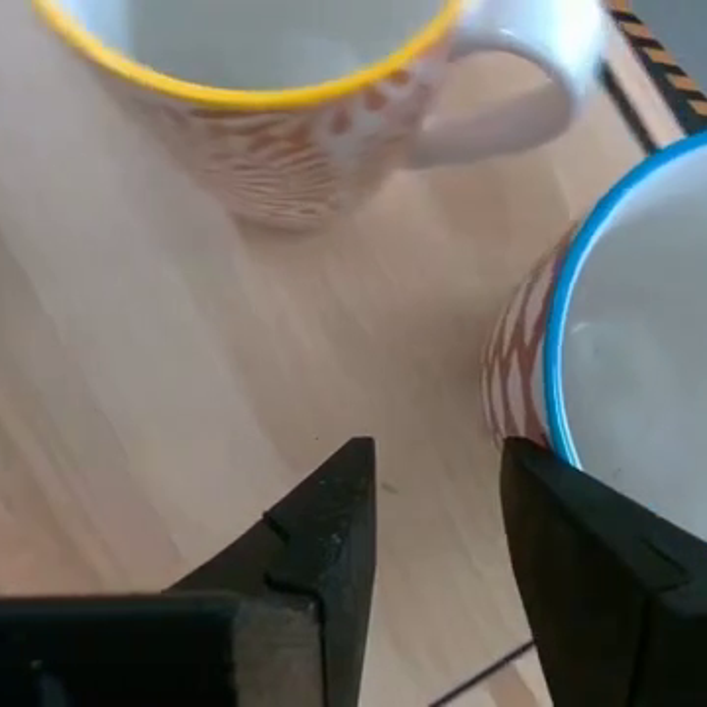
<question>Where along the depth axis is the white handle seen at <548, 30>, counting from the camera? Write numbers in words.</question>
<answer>eleven centimetres</answer>
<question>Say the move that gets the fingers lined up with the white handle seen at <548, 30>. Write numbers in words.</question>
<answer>right: two centimetres / up: seven centimetres</answer>
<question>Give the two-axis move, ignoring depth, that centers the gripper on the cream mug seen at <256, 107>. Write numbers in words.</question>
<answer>left: three centimetres / up: six centimetres</answer>
